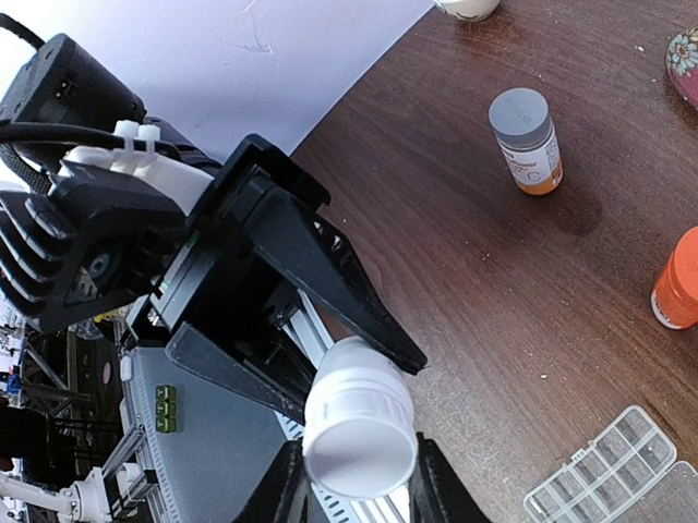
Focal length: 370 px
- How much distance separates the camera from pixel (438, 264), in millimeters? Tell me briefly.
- Relative to the camera, pixel (438, 264) sits at a depth of 388 mm.
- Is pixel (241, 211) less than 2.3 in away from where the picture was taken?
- No
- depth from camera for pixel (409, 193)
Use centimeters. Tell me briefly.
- The z-distance from the camera to pixel (409, 193) is 44.1 cm.
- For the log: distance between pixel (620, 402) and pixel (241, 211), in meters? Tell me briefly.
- Pixel (620, 402) and pixel (241, 211) are 0.319 m apart.
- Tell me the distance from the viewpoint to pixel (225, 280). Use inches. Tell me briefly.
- In camera coordinates, pixel (225, 280) has a depth of 5.4 in.
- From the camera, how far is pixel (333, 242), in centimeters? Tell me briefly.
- In camera coordinates, pixel (333, 242) has a depth of 15.2 cm.
